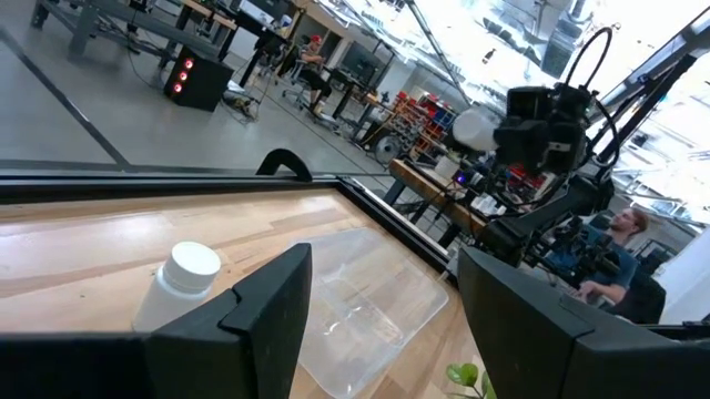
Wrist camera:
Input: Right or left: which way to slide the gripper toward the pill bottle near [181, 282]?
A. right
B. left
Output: B. left
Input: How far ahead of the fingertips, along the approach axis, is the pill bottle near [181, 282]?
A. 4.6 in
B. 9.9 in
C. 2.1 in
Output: A. 4.6 in
